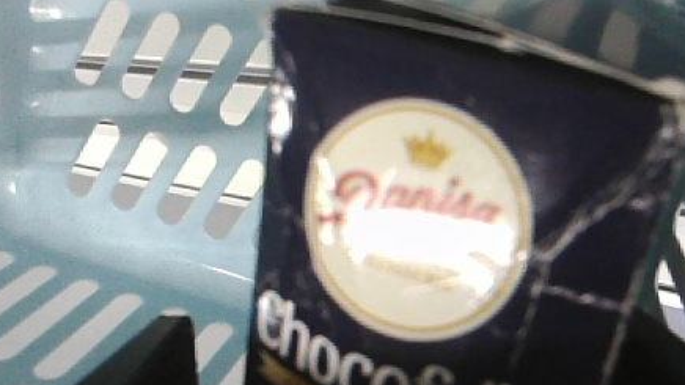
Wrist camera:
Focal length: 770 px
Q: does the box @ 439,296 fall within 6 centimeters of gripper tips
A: Yes
